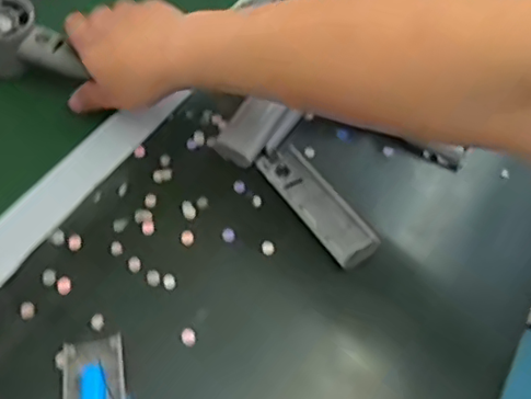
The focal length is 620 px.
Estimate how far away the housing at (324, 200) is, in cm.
44.4
